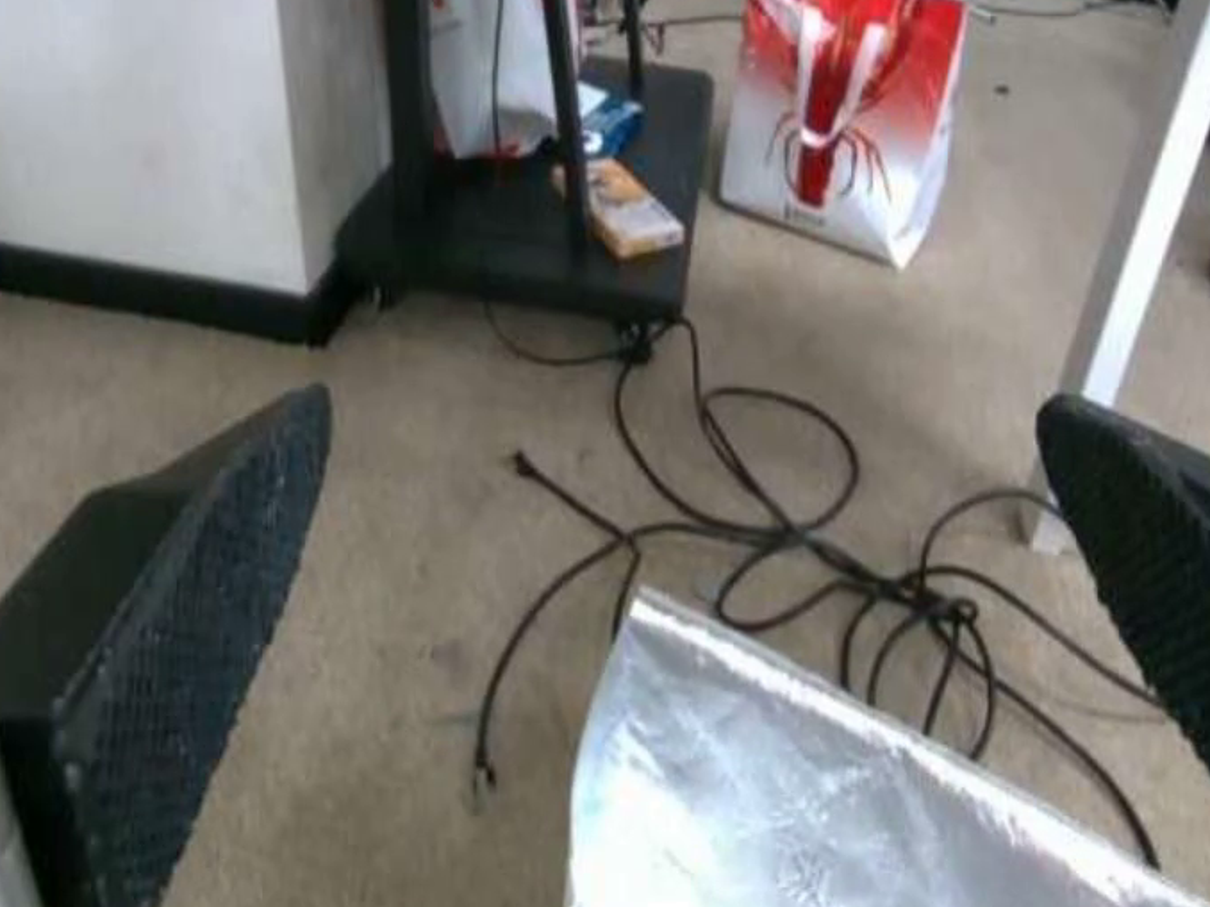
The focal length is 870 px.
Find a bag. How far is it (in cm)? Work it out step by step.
Pixel: (852, 27)
Edges: (738, 80), (952, 109)
Size in the image = sqrt((952 - 738)^2 + (109 - 80)^2) = 216 px
Physical size: about 29.7 cm
Depth = focal length * physical size / size in the image = 870 * 29.7 / 216 = 119.6 cm
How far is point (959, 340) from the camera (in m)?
1.129
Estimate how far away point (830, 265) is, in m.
1.252
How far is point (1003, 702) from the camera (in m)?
0.696
